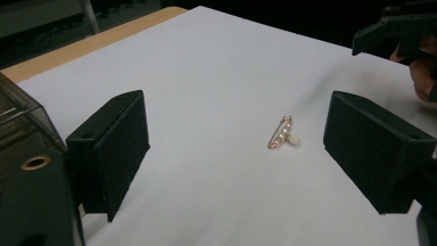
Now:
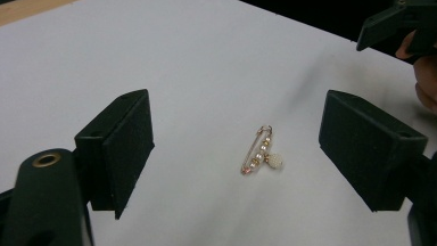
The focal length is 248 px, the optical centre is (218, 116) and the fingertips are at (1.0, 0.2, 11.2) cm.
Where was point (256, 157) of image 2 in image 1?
[279, 136]
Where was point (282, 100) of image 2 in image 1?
[300, 99]
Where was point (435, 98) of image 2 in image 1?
[425, 92]
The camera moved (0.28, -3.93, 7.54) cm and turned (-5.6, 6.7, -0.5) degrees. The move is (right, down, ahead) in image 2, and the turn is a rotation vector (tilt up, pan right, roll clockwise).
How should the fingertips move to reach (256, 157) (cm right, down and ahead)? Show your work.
In image 1: (279, 136)
Lens distortion: small
Without the rotation = (279, 136) rotated by (5.6, -6.7, 0.5) degrees = (249, 112)
Parallax in y = 112 - 157 = -45 px
Pixels from centre = 112 - 116 = -4 px
Depth = (focal length * move down - pixels from centre * move ahead) / parallax = (248 * (-3.93) - (-4) * 7.54) / (-45) = (-974.64 - (-30.16)) / (-45) = -944.48 / (-45) = 21.0 cm
Right of the camera = (x - centre x) * depth / focal length = (256 - 218) * 21.0 / 248 = 3.2 cm
Down from the camera = (y - centre y) * depth / focal length = (157 - 116) * 21.0 / 248 = 3.5 cm
Offset = (right, down, depth) - fingertips = (3.2, 3.5, 21.0) - (1.0, 0.2, 11.2) = (2.2, 3.3, 9.8) cm
Would closing now pinch that exact spot? no
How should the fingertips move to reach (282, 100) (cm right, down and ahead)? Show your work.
In image 1: (300, 99)
Lens distortion: small
Without the rotation = (300, 99) rotated by (5.6, -6.7, 0.5) degrees = (270, 76)
Parallax in y = 76 - 100 = -24 px
Pixels from centre = 76 - 116 = -40 px
Depth = (focal length * move down - pixels from centre * move ahead) / parallax = (248 * (-3.93) - (-40) * 7.54) / (-24) = (-974.64 - (-301.6)) / (-24) = -673.04 / (-24) = 28.0 cm
Right of the camera = (x - centre x) * depth / focal length = (282 - 218) * 28.0 / 248 = 7.2 cm
Down from the camera = (y - centre y) * depth / focal length = (100 - 116) * 28.0 / 248 = -1.8 cm
Offset = (right, down, depth) - fingertips = (7.2, -1.8, 28.0) - (1.0, 0.2, 11.2) = (6.2, -2.0, 16.8) cm
Would closing now pinch that exact spot? no
